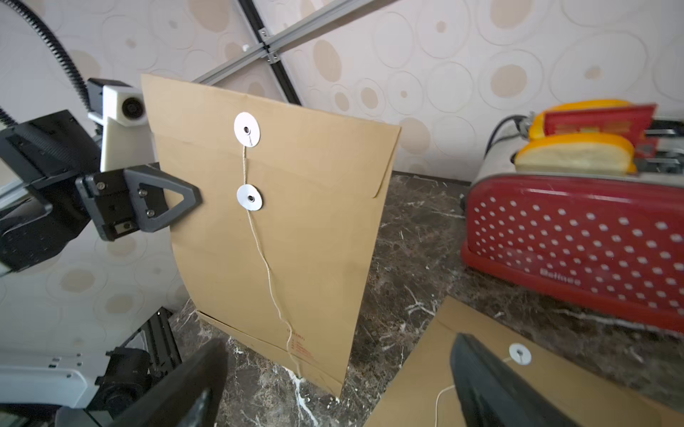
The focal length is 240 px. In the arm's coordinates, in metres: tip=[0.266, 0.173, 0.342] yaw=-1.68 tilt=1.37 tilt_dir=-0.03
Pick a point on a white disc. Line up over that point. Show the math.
White disc: at (250, 200)
Spot straight below the gripper: below the image
Gap right in the image ≈ -0.092 m
Gap up in the image ≈ 0.137 m
Image right, in the arm's axes = (cos(yaw), sin(yaw)) = (cos(-1.68), sin(-1.68)) = (-0.109, -0.994)
Image up, in the arm's axes = (-sin(yaw), cos(yaw)) = (0.994, -0.109)
Move = gap right × image right + gap up × image up = -0.092 × (-0.109, -0.994) + 0.137 × (0.994, -0.109) = (0.146, 0.077) m
Goal = tip + move = (0.266, 0.173) + (0.146, 0.077) = (0.412, 0.250) m
Distance to move = √(0.146² + 0.077²) = 0.165 m
Already lined up (within 0.02 m)? 0.165 ≥ 0.02, so no
